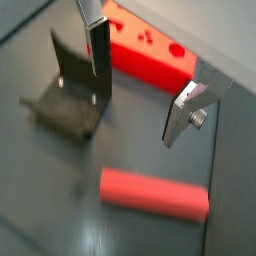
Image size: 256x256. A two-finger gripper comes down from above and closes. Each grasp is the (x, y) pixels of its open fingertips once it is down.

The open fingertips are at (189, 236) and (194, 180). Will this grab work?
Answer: No

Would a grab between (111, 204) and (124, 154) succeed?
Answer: No

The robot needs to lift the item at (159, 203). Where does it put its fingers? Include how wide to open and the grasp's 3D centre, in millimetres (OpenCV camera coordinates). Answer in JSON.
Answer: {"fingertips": [[150, 222], [152, 175]], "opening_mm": 52, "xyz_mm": [39, 78, 231]}

